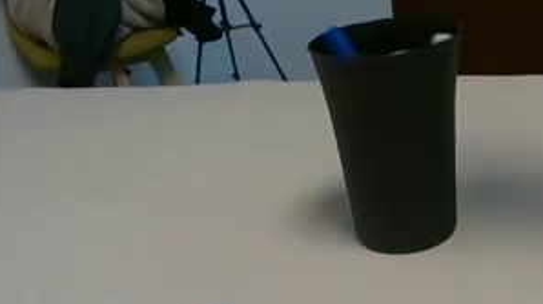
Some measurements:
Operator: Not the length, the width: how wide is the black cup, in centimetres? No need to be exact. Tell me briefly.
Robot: Just about 6 cm.
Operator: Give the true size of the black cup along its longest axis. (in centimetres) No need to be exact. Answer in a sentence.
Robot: I'd say 13 cm.
